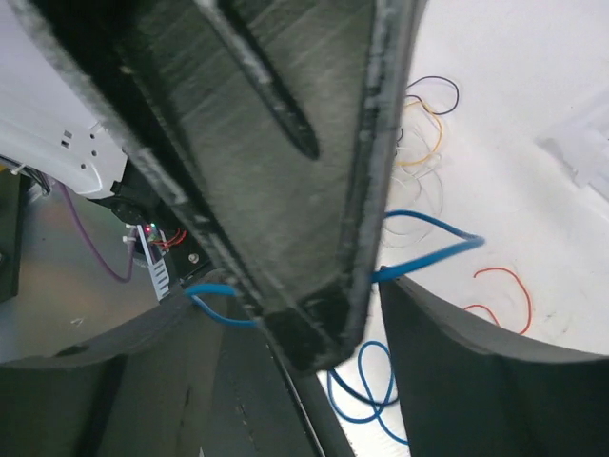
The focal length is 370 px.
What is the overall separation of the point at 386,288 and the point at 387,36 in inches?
3.99

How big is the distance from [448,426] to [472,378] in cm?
1.9

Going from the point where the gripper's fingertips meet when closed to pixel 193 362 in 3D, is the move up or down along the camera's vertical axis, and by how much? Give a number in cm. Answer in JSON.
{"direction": "down", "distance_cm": 1.9}

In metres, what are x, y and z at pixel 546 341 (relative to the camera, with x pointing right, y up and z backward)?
(0.222, -0.099, -0.339)

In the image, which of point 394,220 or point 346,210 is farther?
point 394,220

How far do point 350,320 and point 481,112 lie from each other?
445 mm

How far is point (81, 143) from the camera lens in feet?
1.204

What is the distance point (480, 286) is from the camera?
375 millimetres

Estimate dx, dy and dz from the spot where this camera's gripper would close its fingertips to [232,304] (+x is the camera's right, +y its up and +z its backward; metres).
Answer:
(-0.092, -0.073, -0.326)

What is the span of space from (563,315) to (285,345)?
14.66 inches

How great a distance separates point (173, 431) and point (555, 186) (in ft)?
1.365

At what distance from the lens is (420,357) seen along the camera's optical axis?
99 mm

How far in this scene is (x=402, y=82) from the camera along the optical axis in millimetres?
56

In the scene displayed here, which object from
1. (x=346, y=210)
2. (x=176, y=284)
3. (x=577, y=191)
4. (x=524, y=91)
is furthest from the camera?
(x=176, y=284)

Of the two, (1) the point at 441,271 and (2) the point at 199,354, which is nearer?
(2) the point at 199,354

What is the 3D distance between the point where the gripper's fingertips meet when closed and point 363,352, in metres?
0.281

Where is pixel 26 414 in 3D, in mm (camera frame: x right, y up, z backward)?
(-36, -24, -48)

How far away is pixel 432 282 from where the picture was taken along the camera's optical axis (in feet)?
1.291

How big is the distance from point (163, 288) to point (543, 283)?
465 millimetres

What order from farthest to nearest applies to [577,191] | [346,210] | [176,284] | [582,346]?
[176,284]
[577,191]
[582,346]
[346,210]

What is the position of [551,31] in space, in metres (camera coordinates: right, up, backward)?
(0.284, 0.233, -0.425)

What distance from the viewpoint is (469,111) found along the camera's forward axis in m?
0.434

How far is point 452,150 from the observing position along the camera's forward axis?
1.405ft

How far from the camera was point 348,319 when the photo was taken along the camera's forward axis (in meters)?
0.061

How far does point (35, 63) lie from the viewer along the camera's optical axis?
32.8cm

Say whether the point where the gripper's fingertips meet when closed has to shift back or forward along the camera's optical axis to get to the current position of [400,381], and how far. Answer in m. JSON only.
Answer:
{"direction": "back", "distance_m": 0.029}

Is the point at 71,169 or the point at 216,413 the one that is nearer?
the point at 71,169
